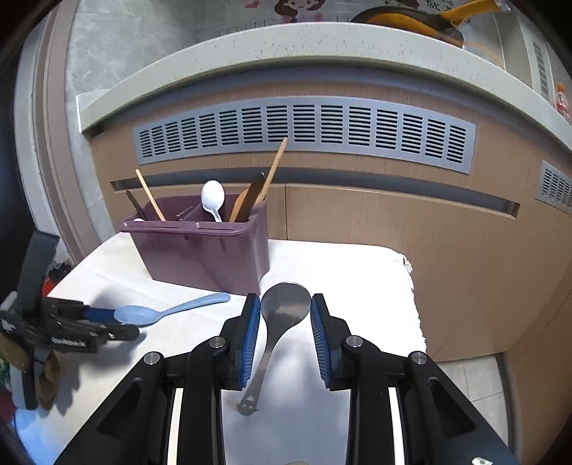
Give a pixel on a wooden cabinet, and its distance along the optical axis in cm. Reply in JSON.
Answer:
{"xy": [393, 221], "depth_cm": 31.2}

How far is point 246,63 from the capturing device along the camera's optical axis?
216mm

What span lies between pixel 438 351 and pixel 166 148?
2.678 feet

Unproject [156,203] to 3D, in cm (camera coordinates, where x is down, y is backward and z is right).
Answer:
(-5.9, -29.3, -19.6)

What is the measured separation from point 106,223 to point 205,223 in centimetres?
48.4

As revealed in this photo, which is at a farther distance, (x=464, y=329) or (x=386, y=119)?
(x=464, y=329)

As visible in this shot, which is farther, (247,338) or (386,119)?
(386,119)

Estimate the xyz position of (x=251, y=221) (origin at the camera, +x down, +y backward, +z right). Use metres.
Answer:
(-0.020, -0.208, -0.032)

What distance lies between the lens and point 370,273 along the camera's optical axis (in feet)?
0.944

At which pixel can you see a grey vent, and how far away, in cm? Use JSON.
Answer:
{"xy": [304, 128], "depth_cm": 27.0}

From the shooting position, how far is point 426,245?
0.315 meters

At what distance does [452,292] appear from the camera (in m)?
0.349

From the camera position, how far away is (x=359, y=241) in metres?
0.346

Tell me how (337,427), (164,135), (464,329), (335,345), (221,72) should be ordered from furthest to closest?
(464,329) → (164,135) → (221,72) → (337,427) → (335,345)

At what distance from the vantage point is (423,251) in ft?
1.060

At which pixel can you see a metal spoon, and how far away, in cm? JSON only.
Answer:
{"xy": [282, 311], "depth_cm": 12.0}

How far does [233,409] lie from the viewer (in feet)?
0.486

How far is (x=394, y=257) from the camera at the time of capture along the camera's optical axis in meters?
0.315

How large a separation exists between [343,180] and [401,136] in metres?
0.110

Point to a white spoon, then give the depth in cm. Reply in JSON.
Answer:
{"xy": [212, 195], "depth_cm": 26.9}

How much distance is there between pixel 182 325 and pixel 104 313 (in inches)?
4.23
